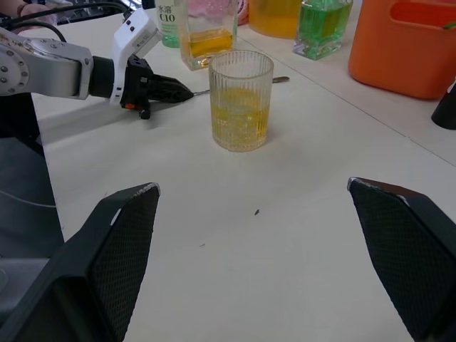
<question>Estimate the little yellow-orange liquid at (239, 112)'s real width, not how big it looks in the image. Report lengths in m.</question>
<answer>I'd estimate 0.06 m.</answer>
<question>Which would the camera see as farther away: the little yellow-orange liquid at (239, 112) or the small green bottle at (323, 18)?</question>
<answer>The small green bottle.</answer>
